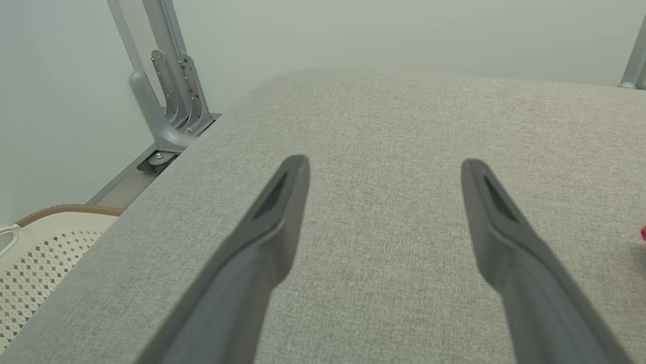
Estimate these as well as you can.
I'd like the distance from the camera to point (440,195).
roughly 29.0 cm
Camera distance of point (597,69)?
roughly 65.3 cm
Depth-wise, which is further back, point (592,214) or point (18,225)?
point (18,225)
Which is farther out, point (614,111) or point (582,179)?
point (614,111)
